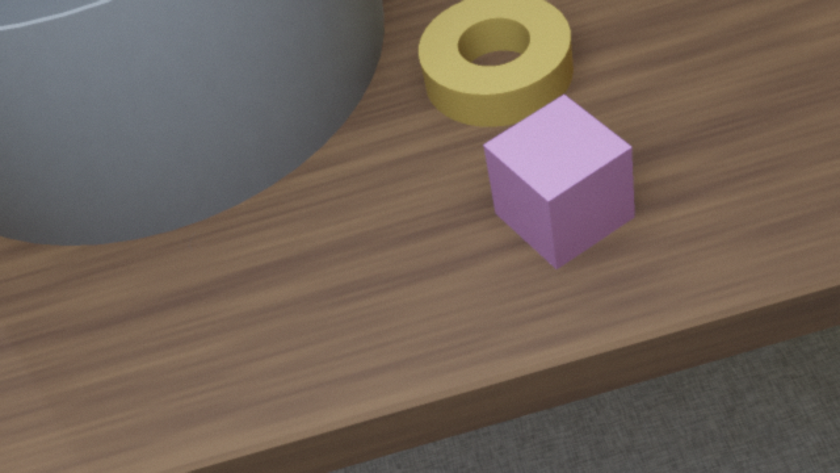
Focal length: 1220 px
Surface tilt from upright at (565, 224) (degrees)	0
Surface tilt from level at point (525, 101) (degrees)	90
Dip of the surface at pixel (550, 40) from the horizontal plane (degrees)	0
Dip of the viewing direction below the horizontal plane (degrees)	48
